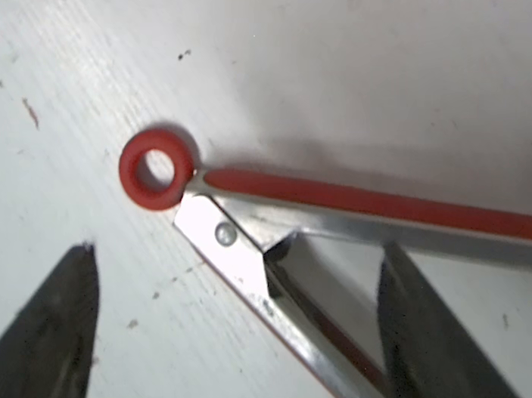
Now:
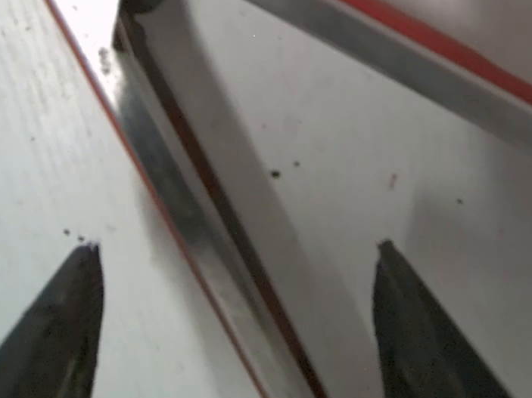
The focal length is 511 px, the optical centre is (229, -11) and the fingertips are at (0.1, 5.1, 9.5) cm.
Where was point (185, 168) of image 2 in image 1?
[341, 363]
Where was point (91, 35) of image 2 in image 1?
[255, 293]
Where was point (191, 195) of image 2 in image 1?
[353, 382]
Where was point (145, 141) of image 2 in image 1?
[309, 353]
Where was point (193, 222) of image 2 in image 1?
out of view
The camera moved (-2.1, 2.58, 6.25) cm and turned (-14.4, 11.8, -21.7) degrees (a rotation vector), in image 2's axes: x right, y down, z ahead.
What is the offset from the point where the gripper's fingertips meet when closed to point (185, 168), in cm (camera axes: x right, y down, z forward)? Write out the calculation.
Match in image 1: (341, 363)
Lens distortion: small, but non-square pixels can throw off triangulation
Estimated depth ≈ 9.6 cm
Right of the camera ≈ -0.8 cm
Down from the camera ≈ 3.2 cm
From the fingertips = (right, down, depth) - fingertips = (-0.8, 3.2, 9.6) - (0.1, 5.1, 9.5) = (-0.9, -1.9, 0.1) cm
Between the fingers? maybe
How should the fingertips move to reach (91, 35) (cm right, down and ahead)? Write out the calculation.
Match in image 1: (255, 293)
Lens distortion: small, but non-square pixels can throw off triangulation
Estimated depth ≈ 8.8 cm
Right of the camera = (x - centre x) × depth / focal length = (91 - 229) × 8.8 / 511 = -2.4 cm
Down from the camera = (y - centre y) × depth / focal length = (35 - (-11)) × 8.8 / 511 = 0.8 cm
From the fingertips = (right, down, depth) - fingertips = (-2.4, 0.8, 8.8) - (0.1, 5.1, 9.5) = (-2.5, -4.3, -0.7) cm
Between the fingers? no
